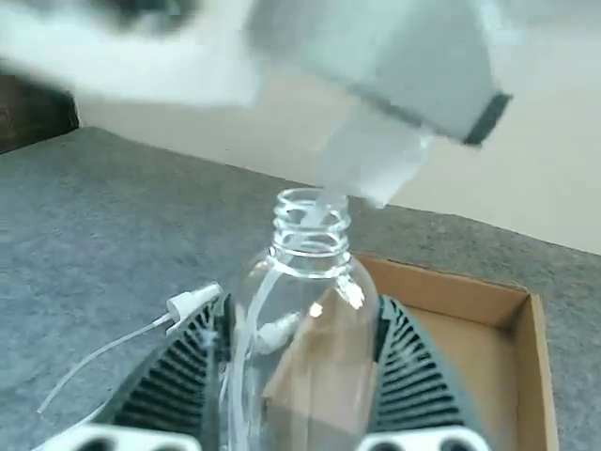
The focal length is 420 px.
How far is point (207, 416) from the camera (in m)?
0.085
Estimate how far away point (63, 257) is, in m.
0.413
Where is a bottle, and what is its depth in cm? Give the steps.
Pixel: (303, 305)
Edges: (231, 318), (377, 322)
Apparent size = √((377 - 231)² + (322 - 318)²) = 146 px
Real size ≈ 3.9 cm
Distance = focal length · real size / apparent size = 420 · 3.9 / 146 = 11.2 cm
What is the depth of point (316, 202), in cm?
9.7
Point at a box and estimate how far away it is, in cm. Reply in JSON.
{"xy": [485, 324], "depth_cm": 34.0}
